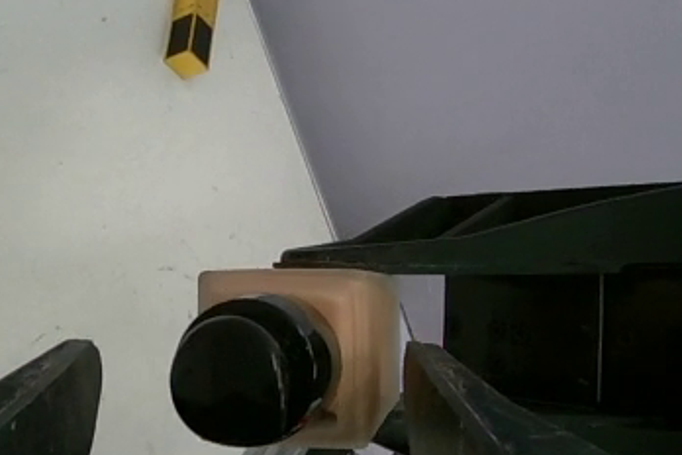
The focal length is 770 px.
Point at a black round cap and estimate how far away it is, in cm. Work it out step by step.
Pixel: (253, 365)
Endpoints: (171, 371), (332, 371)
Size in the image = 332 - 171 = 161 px
Physical size ≈ 2.6 cm
Depth = focal length · physical size / size in the image = 770 · 2.6 / 161 = 12.4 cm
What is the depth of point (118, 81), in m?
0.49
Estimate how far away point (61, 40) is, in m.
0.45
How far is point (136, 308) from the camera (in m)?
0.47
